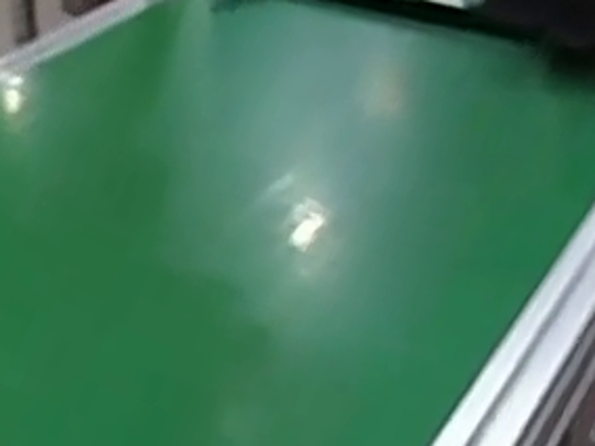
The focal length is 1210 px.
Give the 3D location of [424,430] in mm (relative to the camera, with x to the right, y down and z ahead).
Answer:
(143, 234, 1359)

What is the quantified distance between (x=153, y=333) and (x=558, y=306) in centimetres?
51.7

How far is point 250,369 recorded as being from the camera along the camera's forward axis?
1.247m

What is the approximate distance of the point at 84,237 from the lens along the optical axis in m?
1.227

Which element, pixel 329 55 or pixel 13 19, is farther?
pixel 13 19

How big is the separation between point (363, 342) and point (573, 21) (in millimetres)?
399

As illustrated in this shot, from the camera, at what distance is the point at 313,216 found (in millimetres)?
1282

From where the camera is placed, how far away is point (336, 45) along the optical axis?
1339 millimetres

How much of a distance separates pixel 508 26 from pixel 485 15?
0.126 feet

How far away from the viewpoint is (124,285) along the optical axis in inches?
48.41

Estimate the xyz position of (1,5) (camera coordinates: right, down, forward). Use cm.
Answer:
(-57.8, -42.4, 235.5)

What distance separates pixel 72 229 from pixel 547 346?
59.9cm

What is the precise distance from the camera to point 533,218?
1329 millimetres

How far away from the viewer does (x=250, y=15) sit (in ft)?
4.661

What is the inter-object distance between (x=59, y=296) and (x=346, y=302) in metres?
0.308

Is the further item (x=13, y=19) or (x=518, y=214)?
(x=13, y=19)

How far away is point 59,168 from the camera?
4.045ft

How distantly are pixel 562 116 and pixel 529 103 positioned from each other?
0.160 feet

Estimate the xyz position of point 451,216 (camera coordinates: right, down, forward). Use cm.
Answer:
(16.2, -0.6, 129.5)

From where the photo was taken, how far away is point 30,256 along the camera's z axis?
3.941 feet
